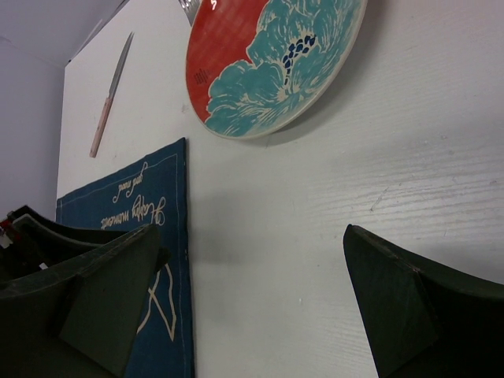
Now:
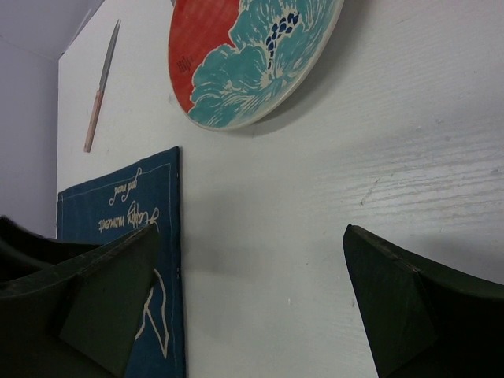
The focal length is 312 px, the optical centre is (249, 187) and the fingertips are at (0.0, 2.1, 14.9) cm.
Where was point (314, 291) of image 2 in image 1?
[325, 291]
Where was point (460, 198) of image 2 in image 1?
[462, 205]
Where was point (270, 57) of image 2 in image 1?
[286, 73]
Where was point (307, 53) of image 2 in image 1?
[324, 72]
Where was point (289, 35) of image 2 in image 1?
[306, 54]
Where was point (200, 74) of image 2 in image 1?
[216, 86]
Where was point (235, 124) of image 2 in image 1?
[252, 134]
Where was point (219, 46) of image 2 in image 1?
[236, 61]
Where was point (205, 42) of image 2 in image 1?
[222, 57]
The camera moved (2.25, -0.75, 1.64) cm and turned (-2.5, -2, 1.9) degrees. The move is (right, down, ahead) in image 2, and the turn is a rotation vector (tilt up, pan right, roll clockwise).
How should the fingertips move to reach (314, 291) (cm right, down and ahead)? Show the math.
Match in image 1: (325, 291)
Lens distortion: small
Corrected for the turn = (325, 291) rotated by (2.5, 2, -1.9) degrees = (339, 274)
Shift in x = 339 − 314 = 25 px
Pixels from centre = 339 − 249 = 90 px
Depth = (focal length × move right − pixels from centre × move ahead) / shift = (312 × 2.25 − 90 × 1.64) / 25 = (702 − 147.6) / 25 = 554.4 / 25 = 22.2 cm
Right of the camera = (x − centre x) × depth / focal length = (314 − 249) × 22.2 / 312 = 4.6 cm
Down from the camera = (y − centre y) × depth / focal length = (291 − 187) × 22.2 / 312 = 7.4 cm
Offset = (right, down, depth) − fingertips = (4.6, 7.4, 22.2) − (0.0, 2.1, 14.9) = (4.6, 5.3, 7.3) cm
Would the fingertips close on that exact spot? no
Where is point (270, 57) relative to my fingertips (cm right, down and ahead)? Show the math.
Match in image 1: (286, 73)
Lens distortion: small
Corrected for the turn = (286, 73) rotated by (2.5, 2, -1.9) degrees = (294, 55)
Shift in x = 294 − 270 = 24 px
Pixels from centre = 294 − 249 = 45 px
Depth = (focal length × move right − pixels from centre × move ahead) / shift = (312 × 2.25 − 45 × 1.64) / 24 = (702 − 73.8) / 24 = 628.2 / 24 = 26.2 cm
Right of the camera ≈ 1.8 cm
Down from the camera ≈ -11.1 cm
Offset = (right, down, depth) − fingertips = (1.8, -11.1, 26.2) − (0.0, 2.1, 14.9) = (1.8, -13.2, 11.3) cm
Would the fingertips close on that exact spot? no
